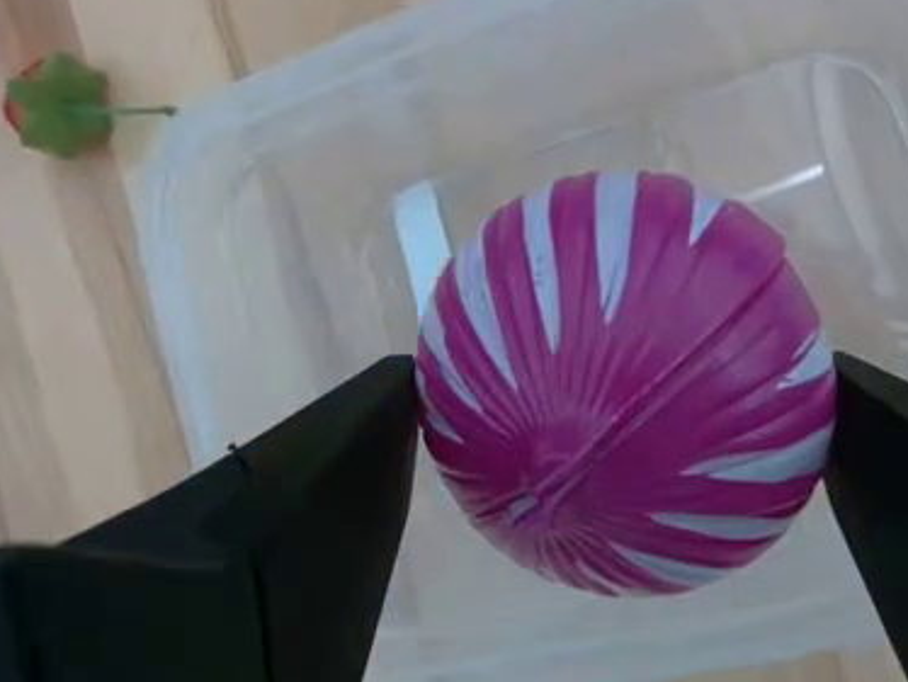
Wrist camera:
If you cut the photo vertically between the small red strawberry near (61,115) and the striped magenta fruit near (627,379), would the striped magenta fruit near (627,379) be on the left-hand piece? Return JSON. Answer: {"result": "no"}
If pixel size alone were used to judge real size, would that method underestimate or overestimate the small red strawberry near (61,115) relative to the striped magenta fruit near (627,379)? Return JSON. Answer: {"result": "underestimate"}
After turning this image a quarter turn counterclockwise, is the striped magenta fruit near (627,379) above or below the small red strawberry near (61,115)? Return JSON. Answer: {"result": "above"}
